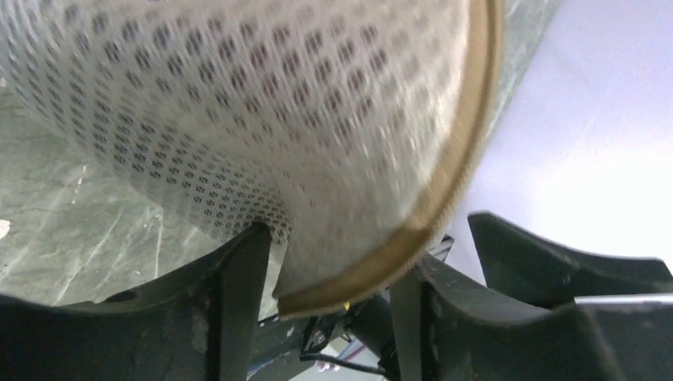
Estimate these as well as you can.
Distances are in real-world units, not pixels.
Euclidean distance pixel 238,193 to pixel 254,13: 61 mm
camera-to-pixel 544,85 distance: 584 mm
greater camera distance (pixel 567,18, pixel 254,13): pixel 567,18
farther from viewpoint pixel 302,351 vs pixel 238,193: pixel 302,351
